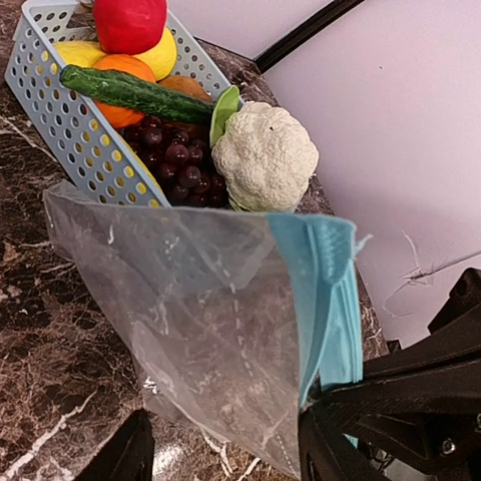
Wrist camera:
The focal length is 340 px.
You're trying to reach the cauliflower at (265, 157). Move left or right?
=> Right.
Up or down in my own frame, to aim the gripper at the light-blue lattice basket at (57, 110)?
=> Up.
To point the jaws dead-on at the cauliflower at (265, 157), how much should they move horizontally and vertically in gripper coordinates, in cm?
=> Right 3.8 cm, then up 3.3 cm.
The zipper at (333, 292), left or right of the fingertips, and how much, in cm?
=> Right 2.4 cm.
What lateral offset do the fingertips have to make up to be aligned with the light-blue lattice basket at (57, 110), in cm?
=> Left 13.0 cm.
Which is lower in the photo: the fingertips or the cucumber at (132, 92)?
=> The fingertips.
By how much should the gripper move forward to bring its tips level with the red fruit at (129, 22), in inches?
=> 9.3 in.
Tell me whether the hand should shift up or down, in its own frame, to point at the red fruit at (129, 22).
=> Up.
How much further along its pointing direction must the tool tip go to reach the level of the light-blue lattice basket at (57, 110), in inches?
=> 7.7 in.
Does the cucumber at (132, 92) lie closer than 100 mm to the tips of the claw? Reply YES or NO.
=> NO.
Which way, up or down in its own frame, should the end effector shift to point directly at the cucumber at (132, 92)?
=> Up.
